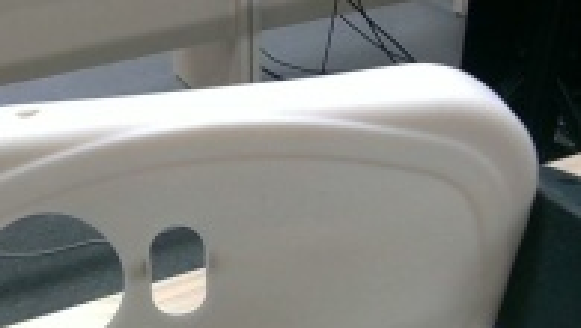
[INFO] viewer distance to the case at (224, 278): 8 cm
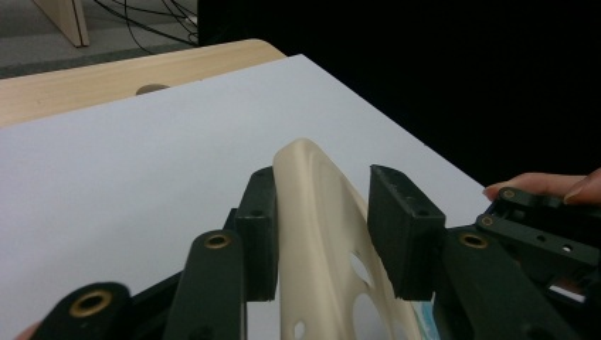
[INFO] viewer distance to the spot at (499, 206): 17 cm
